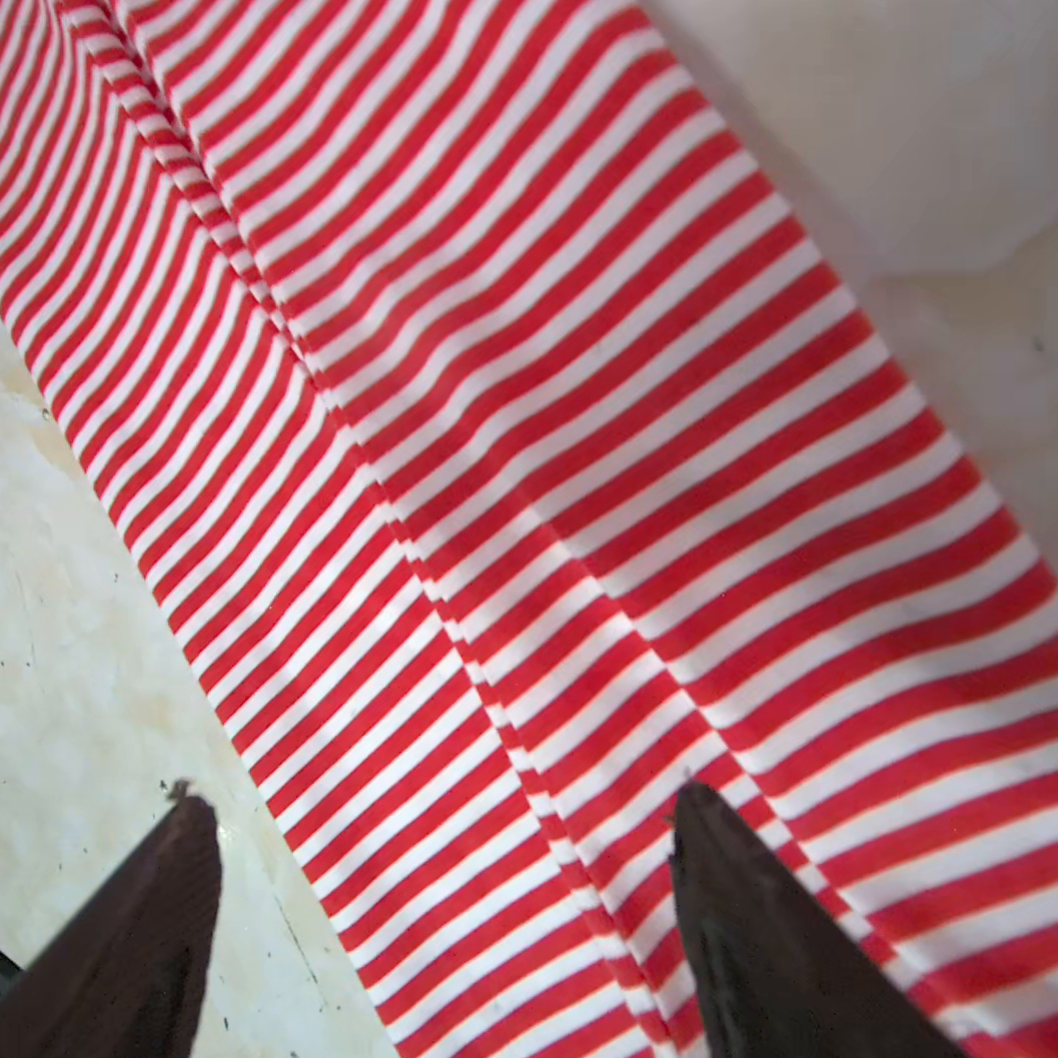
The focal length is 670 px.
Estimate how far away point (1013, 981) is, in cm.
12.0
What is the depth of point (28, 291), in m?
0.224
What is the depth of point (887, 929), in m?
0.128
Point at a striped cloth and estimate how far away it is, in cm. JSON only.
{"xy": [560, 523], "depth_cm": 15.0}
